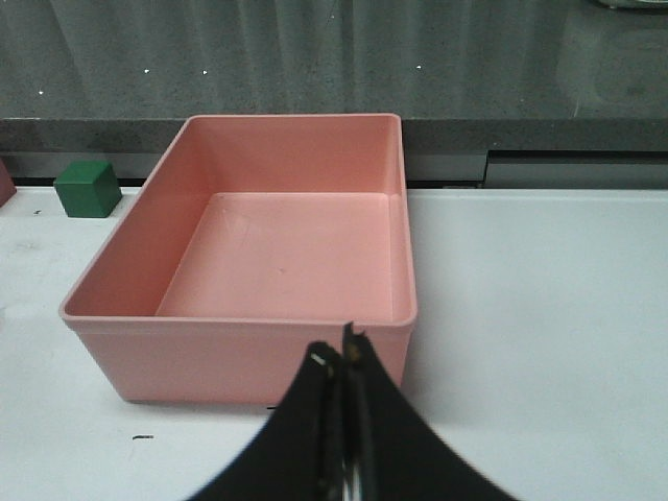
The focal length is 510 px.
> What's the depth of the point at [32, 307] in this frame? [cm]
49.8cm
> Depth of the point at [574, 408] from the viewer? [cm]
38.7cm
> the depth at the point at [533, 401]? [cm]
39.3cm
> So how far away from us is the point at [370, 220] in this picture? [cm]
57.9cm
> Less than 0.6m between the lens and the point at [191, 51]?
No
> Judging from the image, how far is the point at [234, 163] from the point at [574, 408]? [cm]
42.7cm
